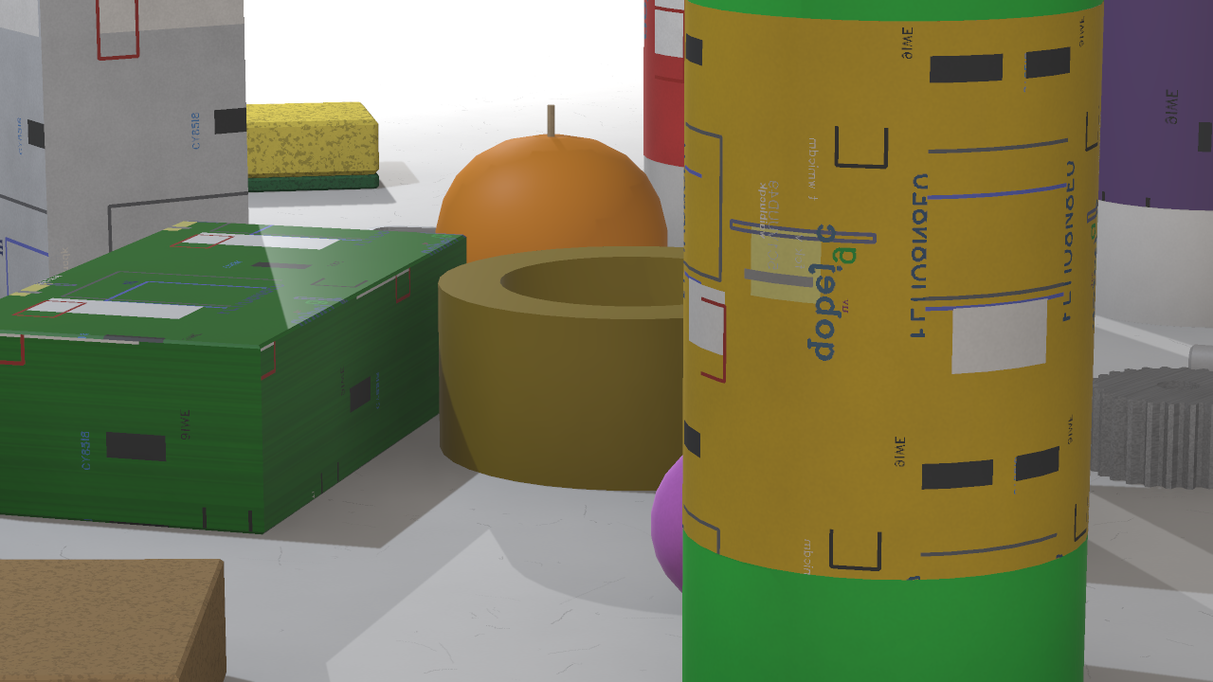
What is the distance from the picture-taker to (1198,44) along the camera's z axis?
3.702 feet

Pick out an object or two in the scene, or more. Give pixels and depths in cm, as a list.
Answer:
- gear [1153, 427]: 93.1 cm

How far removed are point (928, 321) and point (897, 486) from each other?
3.5cm

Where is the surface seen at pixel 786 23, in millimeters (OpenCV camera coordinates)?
(36, -64, 682)

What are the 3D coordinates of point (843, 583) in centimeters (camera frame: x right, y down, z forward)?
(4.9, 5.0, 69.9)

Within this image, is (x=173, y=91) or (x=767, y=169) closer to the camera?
(x=767, y=169)

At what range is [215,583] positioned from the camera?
744mm

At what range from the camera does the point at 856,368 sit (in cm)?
69.0

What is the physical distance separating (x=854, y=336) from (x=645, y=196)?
407 millimetres

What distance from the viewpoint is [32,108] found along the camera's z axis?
3.561 ft

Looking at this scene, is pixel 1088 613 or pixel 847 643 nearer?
pixel 847 643

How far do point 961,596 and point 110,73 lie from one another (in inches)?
18.61

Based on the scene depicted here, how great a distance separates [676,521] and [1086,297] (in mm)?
131

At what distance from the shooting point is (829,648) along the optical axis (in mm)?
703

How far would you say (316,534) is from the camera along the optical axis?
0.886m

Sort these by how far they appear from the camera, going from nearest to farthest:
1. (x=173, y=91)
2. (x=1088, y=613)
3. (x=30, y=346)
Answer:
(x=1088, y=613) < (x=30, y=346) < (x=173, y=91)

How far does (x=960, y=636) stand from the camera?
70.2 cm

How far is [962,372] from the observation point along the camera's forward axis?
0.690 m
